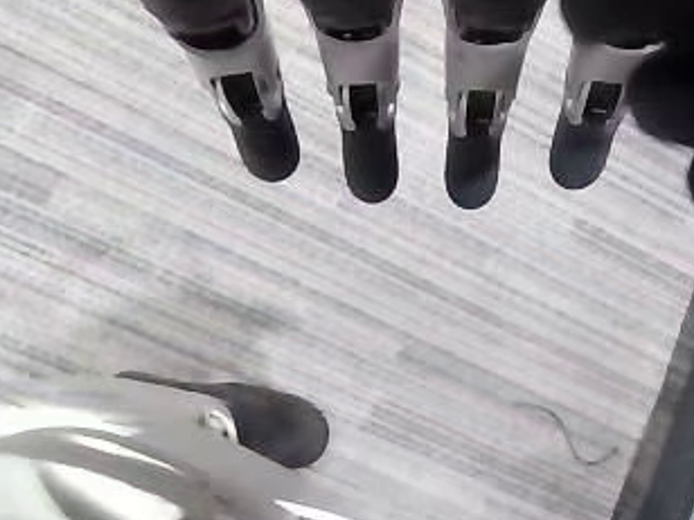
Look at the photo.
Input: what is distance between the spot at (564, 428) and the spot at (188, 260)
A. 352 mm
B. 230 mm
Output: A. 352 mm
Input: Is distance camera to the spot at (564, 428) smaller than 1100 mm?
A. Yes
B. No
Output: A. Yes
Input: Compute the depth of the spot at (188, 260) in camera coordinates.
A. 575 mm
B. 284 mm
C. 140 mm
Output: A. 575 mm
Input: Camera-to-spot at (449, 338) range?
A. 275 mm
B. 129 mm
C. 587 mm
D. 1252 mm
Output: C. 587 mm
Input: Find the distance between the spot at (183, 237) and the camera.
A. 577 mm
B. 1449 mm
C. 2296 mm
D. 914 mm
Output: A. 577 mm
Input: What is the true 3D distance from the spot at (93, 350) to the spot at (449, 338)?
A. 168 mm
B. 283 mm
Output: B. 283 mm
Input: How far into the scene is the spot at (451, 489), counting from the camera?
A. 279 mm
B. 398 mm
C. 569 mm
D. 195 mm
Output: C. 569 mm
